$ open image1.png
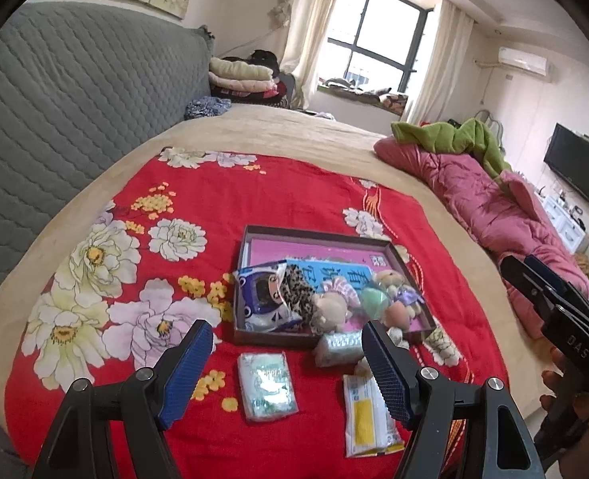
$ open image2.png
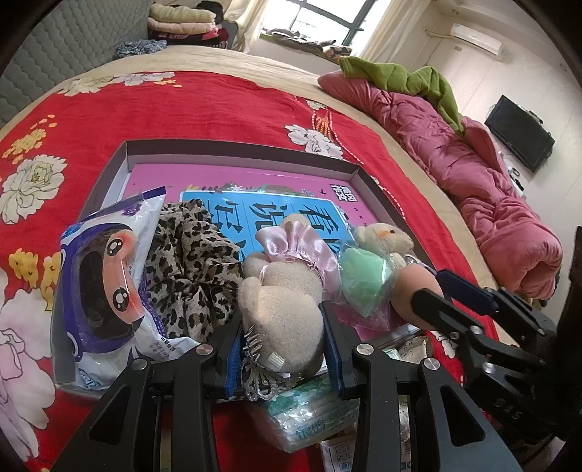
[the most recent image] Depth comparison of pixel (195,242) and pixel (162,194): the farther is pixel (195,242).
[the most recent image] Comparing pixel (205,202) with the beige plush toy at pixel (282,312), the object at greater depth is pixel (205,202).
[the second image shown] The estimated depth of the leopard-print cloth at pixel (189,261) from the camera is 0.123 m.
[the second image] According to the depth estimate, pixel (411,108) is 0.683 m from the camera.
